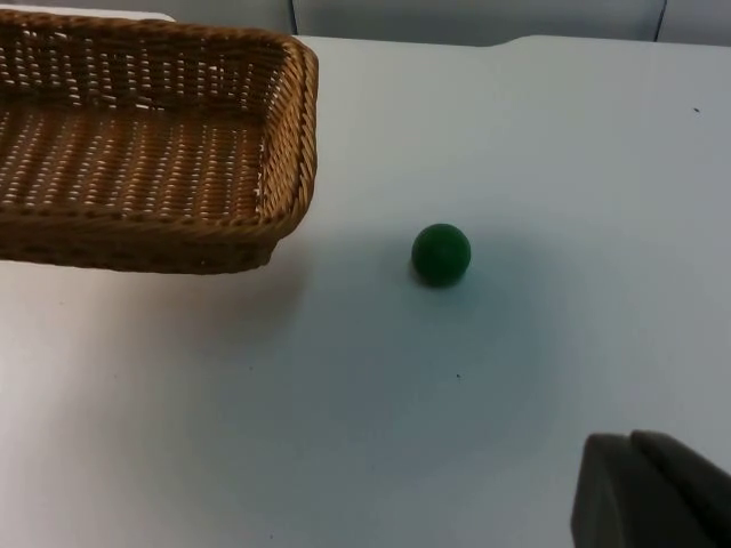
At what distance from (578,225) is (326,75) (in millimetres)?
317

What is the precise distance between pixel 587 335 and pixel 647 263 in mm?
85

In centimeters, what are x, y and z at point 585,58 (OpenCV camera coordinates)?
(22.1, -23.5, 70.1)

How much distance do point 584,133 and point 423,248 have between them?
22.5cm

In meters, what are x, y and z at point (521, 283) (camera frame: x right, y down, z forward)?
(0.116, -0.008, 0.514)

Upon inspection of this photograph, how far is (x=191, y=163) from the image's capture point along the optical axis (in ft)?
1.597

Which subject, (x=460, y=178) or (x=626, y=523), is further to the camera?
(x=460, y=178)

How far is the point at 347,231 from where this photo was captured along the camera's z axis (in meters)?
0.565

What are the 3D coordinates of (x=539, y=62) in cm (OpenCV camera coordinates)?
(17.6, -23.3, 70.3)

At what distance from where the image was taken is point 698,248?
52.4 centimetres

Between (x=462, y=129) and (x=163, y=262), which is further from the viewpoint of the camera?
(x=462, y=129)

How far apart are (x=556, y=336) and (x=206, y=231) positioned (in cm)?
25.3

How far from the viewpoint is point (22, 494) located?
17.00 inches

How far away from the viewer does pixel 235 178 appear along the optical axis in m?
0.479

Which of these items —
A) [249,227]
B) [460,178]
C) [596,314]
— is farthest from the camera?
[460,178]

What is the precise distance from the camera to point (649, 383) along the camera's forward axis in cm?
45.1

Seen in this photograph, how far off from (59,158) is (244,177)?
0.409 feet

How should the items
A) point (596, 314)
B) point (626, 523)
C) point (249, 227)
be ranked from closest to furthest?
point (626, 523) → point (249, 227) → point (596, 314)

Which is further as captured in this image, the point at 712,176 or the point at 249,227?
the point at 712,176

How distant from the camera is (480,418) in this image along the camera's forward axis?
1.451 ft

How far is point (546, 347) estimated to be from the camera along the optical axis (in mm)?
475

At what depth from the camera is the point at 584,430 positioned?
16.99 inches

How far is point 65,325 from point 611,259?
40.9 centimetres
